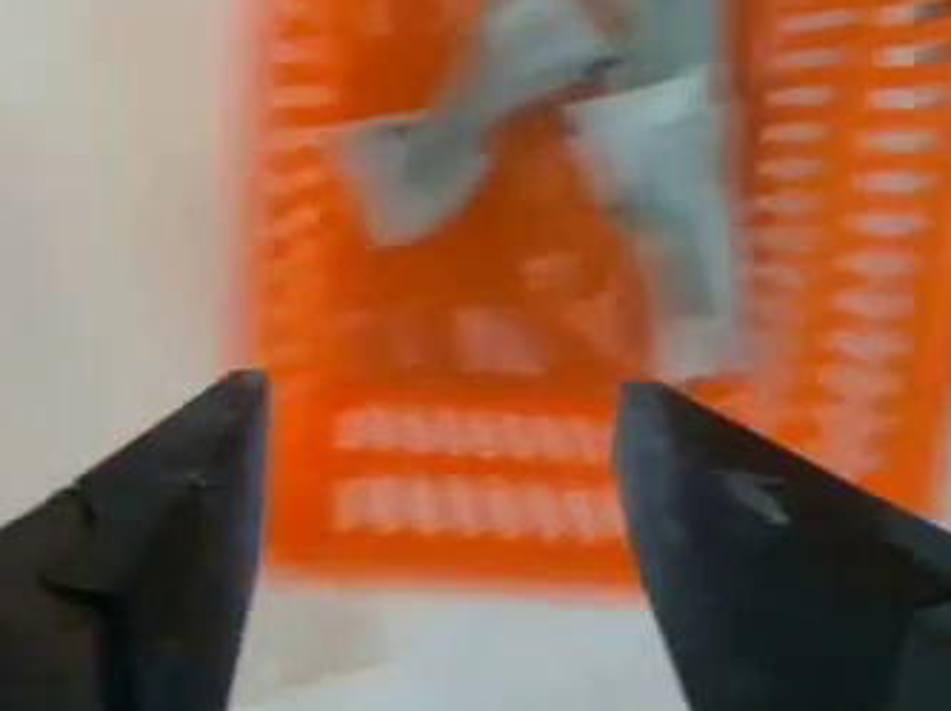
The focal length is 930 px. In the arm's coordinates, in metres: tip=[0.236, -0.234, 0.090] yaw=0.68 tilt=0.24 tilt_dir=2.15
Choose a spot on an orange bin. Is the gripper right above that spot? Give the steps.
Orange bin: at (452, 344)
Spot straight below the gripper: (411, 314)
Offset right in the image ≈ 0.009 m
Offset up in the image ≈ -0.007 m
Image right, in the arm's axes = (cos(yaw), sin(yaw)) = (cos(0.68), sin(0.68)) = (0.778, 0.629)
Image up, in the arm's axes = (-sin(yaw), cos(yaw)) = (-0.629, 0.778)
Move = offset right · image right + offset up · image up = 0.009 · (0.778, 0.629) + (-0.007) · (-0.629, 0.778) = (0.011, 0.000) m
New position = tip + move = (0.236, -0.234) + (0.011, 0.000) = (0.247, -0.234) m
Distance to move = √(0.011² + 0.000²) = 0.011 m
Lined up (within 0.02 m)? 0.011 < 0.02, so yes
